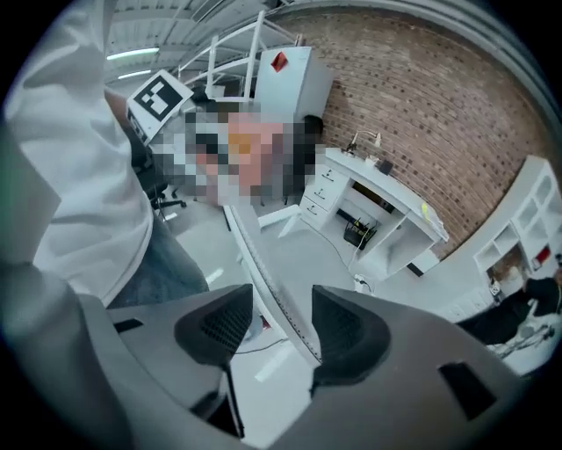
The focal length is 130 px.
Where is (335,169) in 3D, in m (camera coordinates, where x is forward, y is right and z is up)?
(0.988, 0.427, 0.426)

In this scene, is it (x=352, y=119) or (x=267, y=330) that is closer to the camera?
(x=267, y=330)

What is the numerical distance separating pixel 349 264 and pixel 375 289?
0.356 m

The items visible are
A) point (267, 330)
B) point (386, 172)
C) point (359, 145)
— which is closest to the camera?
point (267, 330)

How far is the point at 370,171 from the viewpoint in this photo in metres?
0.965

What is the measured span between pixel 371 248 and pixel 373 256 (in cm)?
18.8

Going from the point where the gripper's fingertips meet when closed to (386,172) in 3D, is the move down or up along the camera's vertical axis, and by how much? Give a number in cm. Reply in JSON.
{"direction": "up", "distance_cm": 51.9}

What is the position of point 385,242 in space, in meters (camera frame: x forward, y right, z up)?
(1.349, 1.251, -0.246)

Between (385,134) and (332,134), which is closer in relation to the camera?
(385,134)

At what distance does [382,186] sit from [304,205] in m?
0.755

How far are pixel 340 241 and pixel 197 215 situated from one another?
154.0 centimetres

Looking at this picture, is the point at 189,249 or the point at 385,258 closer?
the point at 189,249

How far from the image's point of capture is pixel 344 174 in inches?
37.65

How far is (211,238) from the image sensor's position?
42.82 inches

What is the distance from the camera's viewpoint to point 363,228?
150.2cm

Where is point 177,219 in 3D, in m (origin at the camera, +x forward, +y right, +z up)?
(1.133, -1.054, 0.025)

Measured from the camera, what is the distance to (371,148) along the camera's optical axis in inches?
44.25

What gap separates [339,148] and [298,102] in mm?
696

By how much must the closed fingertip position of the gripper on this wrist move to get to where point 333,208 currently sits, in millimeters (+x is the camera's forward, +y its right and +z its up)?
(1116, 498, 178)

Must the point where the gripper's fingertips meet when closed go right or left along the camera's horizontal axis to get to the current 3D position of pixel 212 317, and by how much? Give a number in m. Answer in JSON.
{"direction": "left", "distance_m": 0.030}

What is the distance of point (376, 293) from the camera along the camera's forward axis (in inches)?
39.47

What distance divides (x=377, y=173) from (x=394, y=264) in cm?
88.4

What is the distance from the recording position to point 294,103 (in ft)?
2.799

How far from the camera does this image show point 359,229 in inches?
59.08

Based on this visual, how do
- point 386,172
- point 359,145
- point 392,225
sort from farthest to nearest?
point 359,145, point 386,172, point 392,225

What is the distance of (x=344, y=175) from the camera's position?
3.146ft

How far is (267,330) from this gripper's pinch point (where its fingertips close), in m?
0.913
